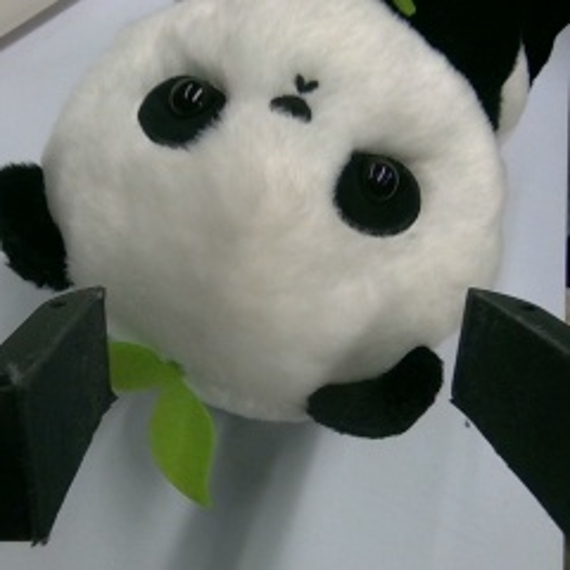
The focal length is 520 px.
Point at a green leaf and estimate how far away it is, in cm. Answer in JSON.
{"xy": [167, 412], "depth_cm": 12.8}
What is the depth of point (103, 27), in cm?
28.3
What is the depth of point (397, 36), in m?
0.120
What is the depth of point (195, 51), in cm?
12.4
